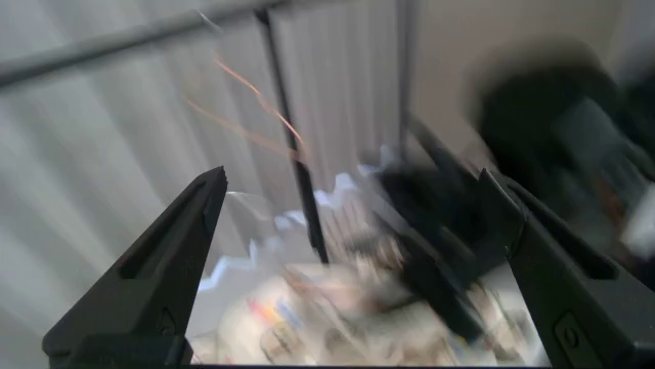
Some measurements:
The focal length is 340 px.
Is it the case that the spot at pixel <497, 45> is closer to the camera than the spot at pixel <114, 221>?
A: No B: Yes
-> A
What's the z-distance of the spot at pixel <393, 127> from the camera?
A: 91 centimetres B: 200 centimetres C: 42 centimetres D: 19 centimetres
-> B
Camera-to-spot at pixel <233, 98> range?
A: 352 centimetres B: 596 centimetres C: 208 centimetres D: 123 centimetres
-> D
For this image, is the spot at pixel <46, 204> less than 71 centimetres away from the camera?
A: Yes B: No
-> B
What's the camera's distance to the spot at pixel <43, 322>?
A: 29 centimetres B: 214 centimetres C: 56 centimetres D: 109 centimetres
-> D
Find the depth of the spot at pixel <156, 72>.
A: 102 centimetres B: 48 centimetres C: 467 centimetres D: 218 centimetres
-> A
